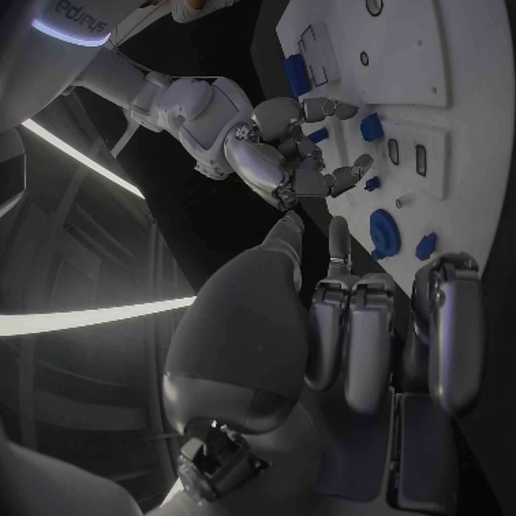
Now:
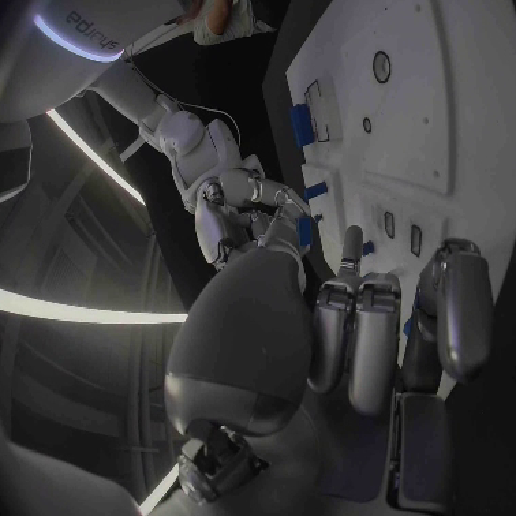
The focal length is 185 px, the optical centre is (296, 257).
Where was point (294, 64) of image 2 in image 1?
[284, 18]
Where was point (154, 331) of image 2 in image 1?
[166, 318]
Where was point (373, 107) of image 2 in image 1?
[368, 40]
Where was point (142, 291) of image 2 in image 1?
[150, 282]
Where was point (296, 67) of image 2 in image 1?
[287, 19]
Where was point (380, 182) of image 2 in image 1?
[381, 112]
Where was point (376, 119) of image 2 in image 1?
[372, 51]
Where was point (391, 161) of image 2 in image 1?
[390, 88]
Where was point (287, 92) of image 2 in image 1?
[278, 47]
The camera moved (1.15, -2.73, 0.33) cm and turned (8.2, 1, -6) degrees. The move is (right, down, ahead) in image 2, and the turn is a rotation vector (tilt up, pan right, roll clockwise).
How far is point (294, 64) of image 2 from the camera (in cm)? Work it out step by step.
Same point in image 1: (284, 18)
Lens distortion: too large to triangulate
Estimated depth: about 26.9 cm
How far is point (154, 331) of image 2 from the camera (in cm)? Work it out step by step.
Same point in image 1: (166, 318)
Lens distortion: too large to triangulate
Estimated depth: about 228.7 cm
